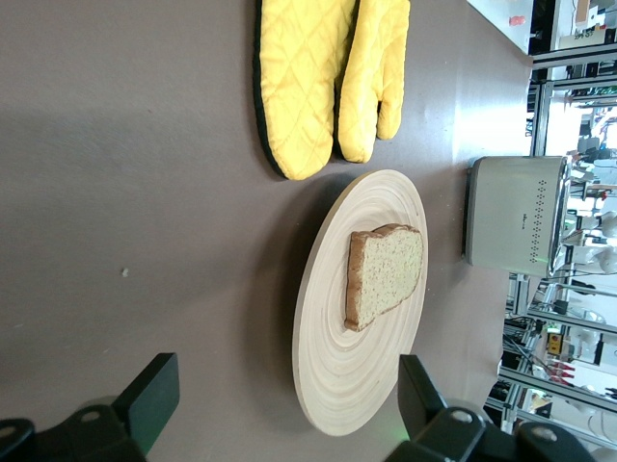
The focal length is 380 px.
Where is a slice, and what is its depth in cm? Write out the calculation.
Pixel: (384, 267)
Endpoints: (382, 312), (387, 224)
Size in pixels = sqrt((387 - 382)^2 + (312 - 224)^2) = 88 px
Actual size: about 11.0 cm
Depth = focal length * actual size / size in pixels = 380 * 11.0 / 88 = 47.5 cm
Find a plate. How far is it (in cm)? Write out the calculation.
Pixel: (345, 370)
Endpoints: (333, 435), (386, 170)
Size in pixels = sqrt((386 - 333)^2 + (435 - 170)^2) = 270 px
Actual size: about 28.7 cm
Depth = focal length * actual size / size in pixels = 380 * 28.7 / 270 = 40.4 cm
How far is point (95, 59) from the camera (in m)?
0.207
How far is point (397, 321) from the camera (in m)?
0.521
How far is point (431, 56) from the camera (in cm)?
58.0
